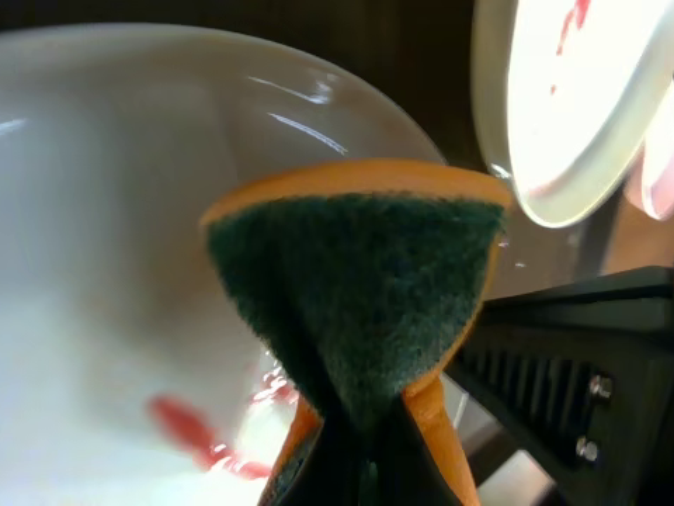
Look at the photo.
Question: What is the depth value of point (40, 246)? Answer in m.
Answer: 0.093

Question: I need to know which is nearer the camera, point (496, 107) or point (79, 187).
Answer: point (79, 187)

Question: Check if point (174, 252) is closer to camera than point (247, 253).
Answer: No.

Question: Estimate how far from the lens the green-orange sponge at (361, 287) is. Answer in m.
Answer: 0.081

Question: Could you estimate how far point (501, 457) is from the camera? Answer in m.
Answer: 0.283

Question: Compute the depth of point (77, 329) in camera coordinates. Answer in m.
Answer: 0.103

